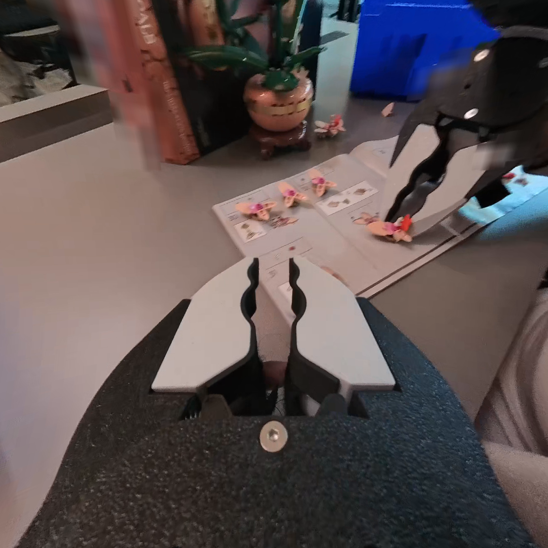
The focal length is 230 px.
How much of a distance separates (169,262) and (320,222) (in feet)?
0.52

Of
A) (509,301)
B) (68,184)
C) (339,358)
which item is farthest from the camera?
(68,184)

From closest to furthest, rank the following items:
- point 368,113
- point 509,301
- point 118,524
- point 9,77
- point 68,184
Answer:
point 118,524 → point 509,301 → point 68,184 → point 368,113 → point 9,77

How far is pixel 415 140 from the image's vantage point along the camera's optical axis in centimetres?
21.0

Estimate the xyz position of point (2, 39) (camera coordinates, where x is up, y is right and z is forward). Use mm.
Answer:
(1315, -1521, 1308)

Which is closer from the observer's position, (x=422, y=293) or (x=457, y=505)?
(x=457, y=505)

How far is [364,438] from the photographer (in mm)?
49

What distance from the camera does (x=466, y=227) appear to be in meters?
0.24

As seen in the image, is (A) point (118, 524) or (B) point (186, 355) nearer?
(A) point (118, 524)

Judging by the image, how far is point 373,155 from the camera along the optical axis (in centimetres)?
30.9

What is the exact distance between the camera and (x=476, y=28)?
1.016ft

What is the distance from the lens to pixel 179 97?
0.849 feet

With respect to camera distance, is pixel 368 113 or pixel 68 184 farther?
pixel 368 113

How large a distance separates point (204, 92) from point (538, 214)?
39.5 cm

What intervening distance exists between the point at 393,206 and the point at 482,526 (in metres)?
0.23

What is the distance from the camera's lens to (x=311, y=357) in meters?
0.07

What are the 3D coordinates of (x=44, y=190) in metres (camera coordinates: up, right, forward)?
(0.102, -0.279, 0.284)

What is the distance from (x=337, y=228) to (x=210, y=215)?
138 mm

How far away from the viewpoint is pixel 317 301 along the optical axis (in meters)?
0.09

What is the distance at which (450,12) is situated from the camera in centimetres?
30.4

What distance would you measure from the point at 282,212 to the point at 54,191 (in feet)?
0.91

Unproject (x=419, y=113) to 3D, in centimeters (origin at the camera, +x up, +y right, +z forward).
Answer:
(14.3, 13.0, 20.8)

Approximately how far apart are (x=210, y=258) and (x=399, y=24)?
418mm
